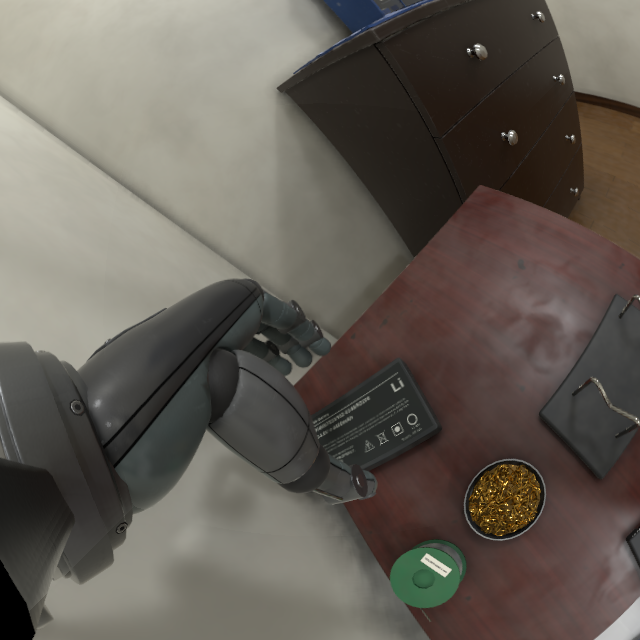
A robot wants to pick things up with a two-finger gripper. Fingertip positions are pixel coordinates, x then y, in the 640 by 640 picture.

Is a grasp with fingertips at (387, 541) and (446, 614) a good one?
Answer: Yes

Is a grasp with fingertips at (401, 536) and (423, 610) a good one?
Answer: Yes

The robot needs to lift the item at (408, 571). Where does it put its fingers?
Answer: [[397, 544], [467, 593]]

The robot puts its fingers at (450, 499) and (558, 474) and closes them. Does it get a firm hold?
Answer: Yes

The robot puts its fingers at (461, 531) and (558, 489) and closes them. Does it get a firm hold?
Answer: Yes

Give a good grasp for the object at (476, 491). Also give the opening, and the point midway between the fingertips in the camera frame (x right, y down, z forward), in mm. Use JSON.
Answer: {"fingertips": [[454, 494], [557, 496]], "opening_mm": 83, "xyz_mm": [135, 129, 139]}

